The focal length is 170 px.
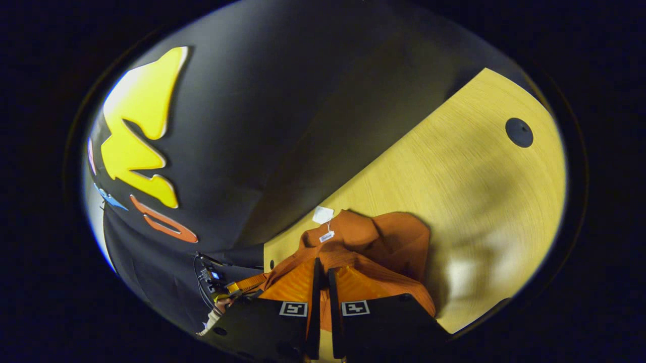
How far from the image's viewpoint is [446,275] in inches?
5.11

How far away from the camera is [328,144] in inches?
9.67

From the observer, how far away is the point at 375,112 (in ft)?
0.69

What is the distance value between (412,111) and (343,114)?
13.1cm

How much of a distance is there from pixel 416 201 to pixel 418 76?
21.8 cm

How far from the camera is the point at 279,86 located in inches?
5.20

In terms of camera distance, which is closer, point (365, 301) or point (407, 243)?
point (365, 301)

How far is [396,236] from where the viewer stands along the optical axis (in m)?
0.22

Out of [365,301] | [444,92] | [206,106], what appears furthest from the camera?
[444,92]

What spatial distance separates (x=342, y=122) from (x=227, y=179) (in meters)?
0.21

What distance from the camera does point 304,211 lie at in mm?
442

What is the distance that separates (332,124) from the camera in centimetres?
21.0

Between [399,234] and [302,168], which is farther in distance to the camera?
[302,168]

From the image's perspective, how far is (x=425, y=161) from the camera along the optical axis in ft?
0.73

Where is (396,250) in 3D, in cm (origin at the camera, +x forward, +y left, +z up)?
(20.4, -10.7, -10.9)

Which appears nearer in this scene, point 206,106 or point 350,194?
point 206,106

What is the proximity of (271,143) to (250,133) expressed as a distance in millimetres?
35

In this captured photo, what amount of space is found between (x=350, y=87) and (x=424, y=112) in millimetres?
165

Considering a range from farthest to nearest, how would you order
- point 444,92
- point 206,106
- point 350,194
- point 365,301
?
point 350,194 > point 444,92 > point 206,106 > point 365,301

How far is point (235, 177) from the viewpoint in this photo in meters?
0.24

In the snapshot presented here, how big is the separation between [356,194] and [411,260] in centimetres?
19.5

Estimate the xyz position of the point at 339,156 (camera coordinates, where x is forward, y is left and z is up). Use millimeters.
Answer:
(280, -27, 58)

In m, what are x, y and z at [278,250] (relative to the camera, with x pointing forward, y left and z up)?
(0.559, 0.173, -0.280)
